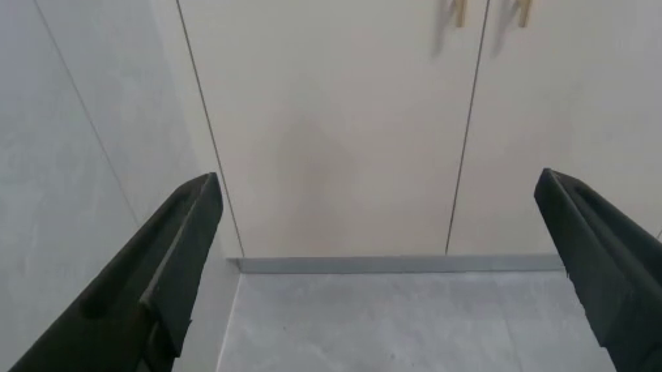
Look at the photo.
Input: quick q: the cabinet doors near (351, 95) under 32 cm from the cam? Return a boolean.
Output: False
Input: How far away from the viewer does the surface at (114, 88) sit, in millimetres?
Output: ~498 mm
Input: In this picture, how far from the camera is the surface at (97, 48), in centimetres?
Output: ~46.9 cm
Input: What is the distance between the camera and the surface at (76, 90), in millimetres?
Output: ~435 mm
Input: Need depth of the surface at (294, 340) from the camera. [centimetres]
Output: ~82.6 cm
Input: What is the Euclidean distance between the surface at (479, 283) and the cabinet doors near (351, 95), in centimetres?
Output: ~52.4 cm
